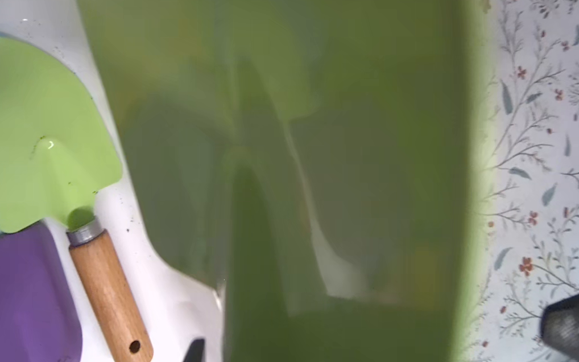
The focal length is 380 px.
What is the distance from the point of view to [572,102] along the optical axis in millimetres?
454

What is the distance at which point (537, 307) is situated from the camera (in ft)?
1.407

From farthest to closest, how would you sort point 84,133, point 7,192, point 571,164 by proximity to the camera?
point 571,164
point 84,133
point 7,192

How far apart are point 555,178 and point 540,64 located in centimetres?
11.5

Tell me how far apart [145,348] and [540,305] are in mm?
394

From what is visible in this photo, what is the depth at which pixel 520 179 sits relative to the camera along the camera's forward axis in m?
0.415

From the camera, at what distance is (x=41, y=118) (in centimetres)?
19.3

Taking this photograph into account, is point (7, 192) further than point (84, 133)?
No

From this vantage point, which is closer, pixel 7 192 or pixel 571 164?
pixel 7 192

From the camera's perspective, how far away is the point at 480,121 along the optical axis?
1.266 ft

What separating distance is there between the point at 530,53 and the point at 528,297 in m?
0.234

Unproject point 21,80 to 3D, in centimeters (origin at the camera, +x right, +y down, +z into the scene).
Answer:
(-14.6, -5.1, 18.9)

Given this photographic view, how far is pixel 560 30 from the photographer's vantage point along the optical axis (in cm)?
44.4

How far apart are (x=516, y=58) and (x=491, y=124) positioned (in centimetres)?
7.7

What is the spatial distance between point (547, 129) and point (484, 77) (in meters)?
0.104

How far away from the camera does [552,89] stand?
43.8cm

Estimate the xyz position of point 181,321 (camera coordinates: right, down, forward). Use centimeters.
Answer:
(-7.1, 8.4, 25.1)

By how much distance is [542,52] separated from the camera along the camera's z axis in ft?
1.411

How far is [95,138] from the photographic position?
0.215 m

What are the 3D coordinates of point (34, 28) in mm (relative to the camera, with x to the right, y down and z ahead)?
(-150, -84, 203)

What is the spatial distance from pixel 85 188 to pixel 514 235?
39.5 cm

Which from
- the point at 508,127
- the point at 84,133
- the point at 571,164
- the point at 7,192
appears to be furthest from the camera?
the point at 571,164
